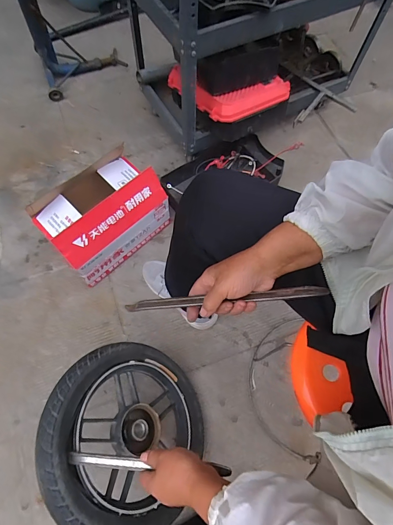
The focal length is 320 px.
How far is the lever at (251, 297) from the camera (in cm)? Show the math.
Edges: (124, 308), (329, 290)
Actual size ≈ 29.3 cm
Apparent size = sqrt((329 - 124)^2 + (308 - 290)^2) = 206 px
Distance = focal length * actual size / apparent size = 320 * 29.3 / 206 = 45.5 cm
